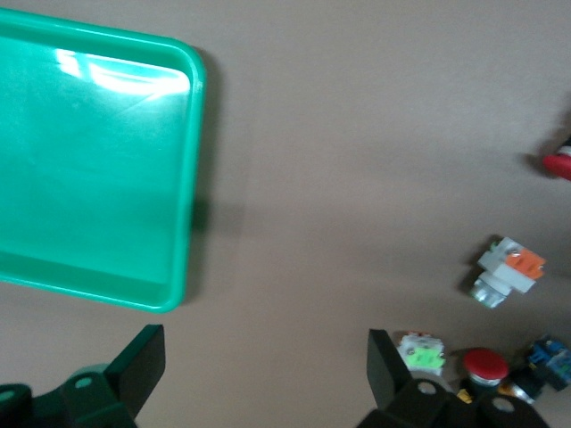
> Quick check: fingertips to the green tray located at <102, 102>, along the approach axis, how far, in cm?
It's 16.1 cm.
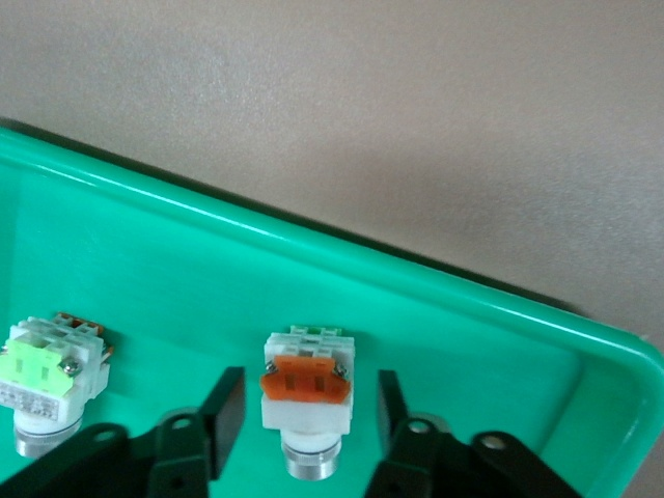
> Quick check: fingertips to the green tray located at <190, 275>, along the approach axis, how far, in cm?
It's 2.6 cm.
